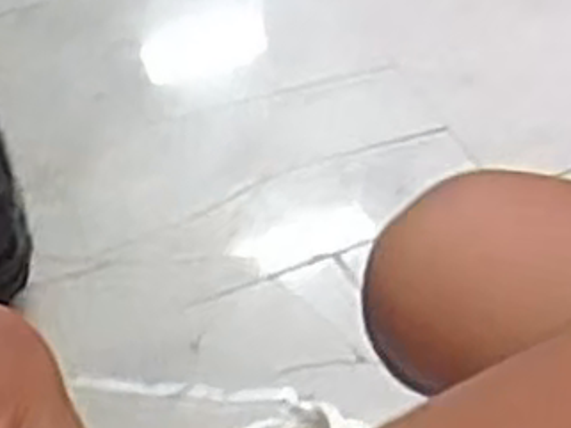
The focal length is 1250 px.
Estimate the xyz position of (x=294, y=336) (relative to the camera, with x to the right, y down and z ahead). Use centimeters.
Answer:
(0.8, 11.3, 115.7)

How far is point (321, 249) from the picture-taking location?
1.229 metres

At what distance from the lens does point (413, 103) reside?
1.461 meters

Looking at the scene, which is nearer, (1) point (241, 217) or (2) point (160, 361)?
(2) point (160, 361)

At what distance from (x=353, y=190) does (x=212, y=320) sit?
21.5 cm

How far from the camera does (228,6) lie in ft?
5.461

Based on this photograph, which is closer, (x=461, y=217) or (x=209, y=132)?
(x=461, y=217)

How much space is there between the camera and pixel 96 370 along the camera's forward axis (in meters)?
1.136

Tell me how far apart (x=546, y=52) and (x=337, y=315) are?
1.784 feet

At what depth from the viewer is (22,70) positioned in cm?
143.2

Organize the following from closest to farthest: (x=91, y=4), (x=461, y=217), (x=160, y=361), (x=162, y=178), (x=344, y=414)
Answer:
(x=461, y=217), (x=344, y=414), (x=160, y=361), (x=162, y=178), (x=91, y=4)

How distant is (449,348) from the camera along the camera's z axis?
594mm

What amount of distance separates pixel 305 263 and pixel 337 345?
4.35 inches

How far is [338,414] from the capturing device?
1.037 meters

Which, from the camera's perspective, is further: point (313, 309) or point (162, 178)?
point (162, 178)

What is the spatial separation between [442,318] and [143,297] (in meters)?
0.660

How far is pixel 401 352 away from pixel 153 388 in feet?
1.826

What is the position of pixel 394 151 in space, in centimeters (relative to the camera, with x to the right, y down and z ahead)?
(11.7, -6.7, 133.8)

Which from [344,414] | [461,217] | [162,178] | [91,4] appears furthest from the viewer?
[91,4]

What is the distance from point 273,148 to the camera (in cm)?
144.2

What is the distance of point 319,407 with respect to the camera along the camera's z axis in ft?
3.394

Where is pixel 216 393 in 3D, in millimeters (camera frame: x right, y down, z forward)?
(-61, 158, 1110)

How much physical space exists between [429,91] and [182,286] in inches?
16.14
